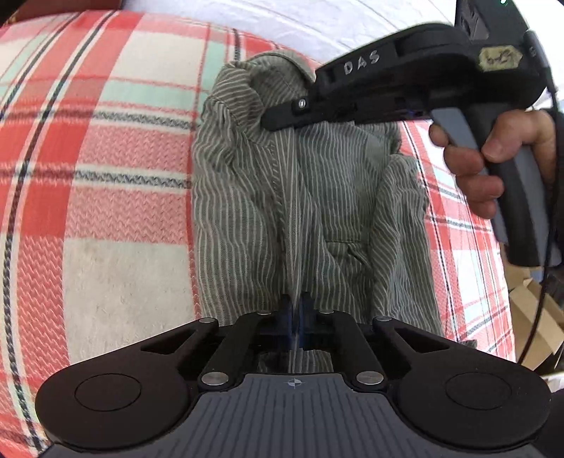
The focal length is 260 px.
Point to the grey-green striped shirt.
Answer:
[310,197]

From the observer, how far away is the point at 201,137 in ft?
0.53

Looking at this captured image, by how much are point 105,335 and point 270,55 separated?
0.739 feet

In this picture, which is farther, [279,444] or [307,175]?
[307,175]

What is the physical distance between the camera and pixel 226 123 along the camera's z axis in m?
0.16

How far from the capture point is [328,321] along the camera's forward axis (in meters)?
0.10

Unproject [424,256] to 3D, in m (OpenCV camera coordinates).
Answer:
(0.123, 0.016, 0.218)

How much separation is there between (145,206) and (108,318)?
0.07 meters

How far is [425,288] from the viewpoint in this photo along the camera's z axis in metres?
0.21

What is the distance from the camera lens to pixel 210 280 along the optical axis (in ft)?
0.45

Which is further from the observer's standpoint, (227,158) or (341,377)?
(227,158)

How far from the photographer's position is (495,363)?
2.09 inches

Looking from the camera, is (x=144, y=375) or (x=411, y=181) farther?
(x=411, y=181)

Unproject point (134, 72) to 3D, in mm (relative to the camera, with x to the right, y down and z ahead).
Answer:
(-126, -135, 153)

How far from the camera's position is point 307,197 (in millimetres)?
181

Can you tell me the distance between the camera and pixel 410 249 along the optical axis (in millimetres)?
220

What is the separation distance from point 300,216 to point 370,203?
0.08 metres

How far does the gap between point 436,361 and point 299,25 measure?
1.287 feet
